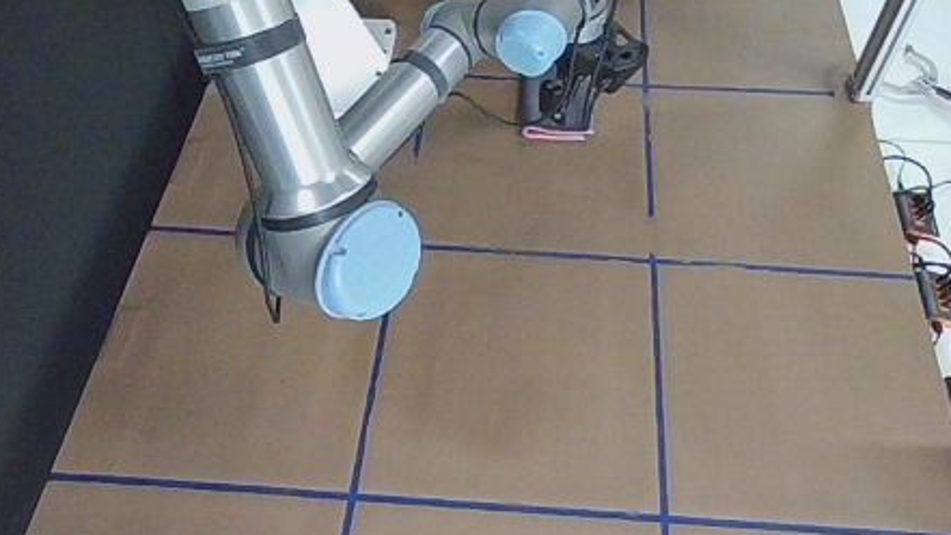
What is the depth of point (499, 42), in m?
0.963
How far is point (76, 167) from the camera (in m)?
1.204
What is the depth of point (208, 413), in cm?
108.7
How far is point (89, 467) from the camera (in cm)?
104.2
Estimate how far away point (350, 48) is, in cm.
141.9
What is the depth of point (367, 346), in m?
1.150
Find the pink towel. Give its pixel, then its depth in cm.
(533, 132), 137.8 cm
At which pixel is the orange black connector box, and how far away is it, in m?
(915, 208), 1.381 m
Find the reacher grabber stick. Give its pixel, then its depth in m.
(928, 83), 1.594 m
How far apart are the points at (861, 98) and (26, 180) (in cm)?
133.7
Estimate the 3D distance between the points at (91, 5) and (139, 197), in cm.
35.3
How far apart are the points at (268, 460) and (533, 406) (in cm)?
36.0
